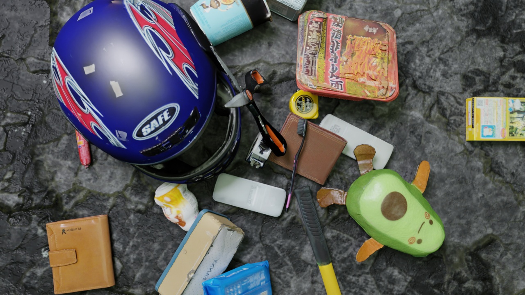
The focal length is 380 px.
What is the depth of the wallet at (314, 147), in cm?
70.9
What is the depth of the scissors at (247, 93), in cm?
62.9
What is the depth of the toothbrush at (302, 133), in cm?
69.8
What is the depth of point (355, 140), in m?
0.72
